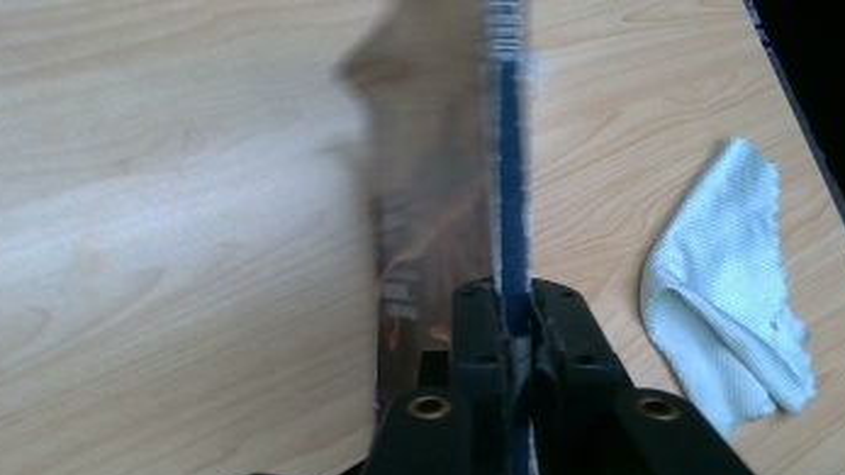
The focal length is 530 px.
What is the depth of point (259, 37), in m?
0.289
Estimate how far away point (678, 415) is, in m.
0.070
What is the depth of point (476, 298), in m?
0.101
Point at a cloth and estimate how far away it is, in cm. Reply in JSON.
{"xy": [726, 332], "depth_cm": 34.1}
